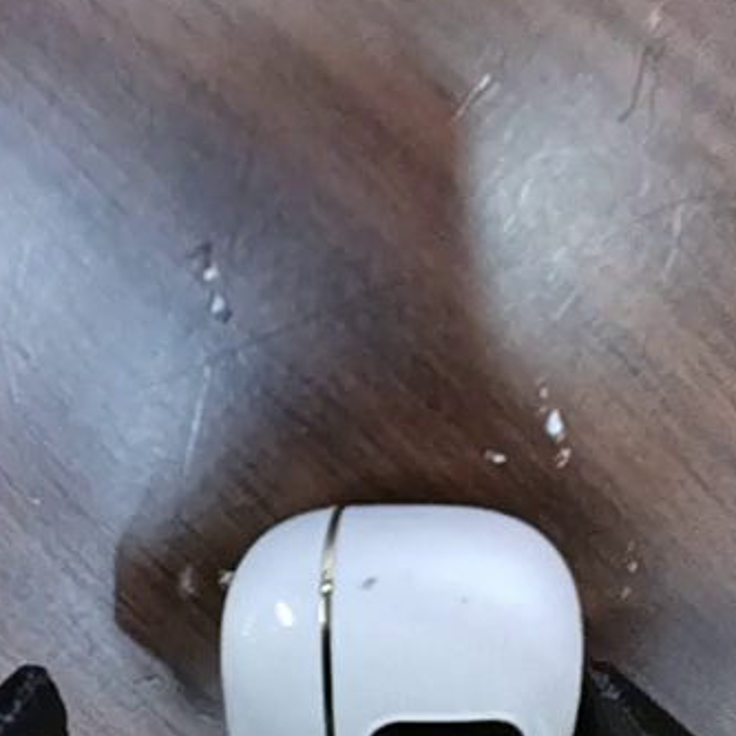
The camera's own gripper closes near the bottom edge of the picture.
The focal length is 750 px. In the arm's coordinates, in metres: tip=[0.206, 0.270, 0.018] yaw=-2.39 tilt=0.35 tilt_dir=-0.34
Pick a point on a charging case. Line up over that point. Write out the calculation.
Charging case: pixel (403, 639)
Spot straight below the gripper: (314, 717)
Offset right in the image ≈ 0.013 m
Offset up in the image ≈ 0.021 m
Image right, in the arm's axes = (cos(yaw), sin(yaw)) = (cos(-2.39), sin(-2.39)) = (-0.731, -0.683)
Image up, in the arm's axes = (-sin(yaw), cos(yaw)) = (0.683, -0.731)
Move = offset right · image right + offset up · image up = 0.013 · (-0.731, -0.683) + 0.021 · (0.683, -0.731) = (0.005, -0.024) m
Target = tip + move = (0.206, 0.270) + (0.005, -0.024) = (0.211, 0.246) m
Length of the move = √(0.005² + (-0.024)²) = 0.025 m
Lined up already (within 0.02 m)? 0.025 ≥ 0.02, so no
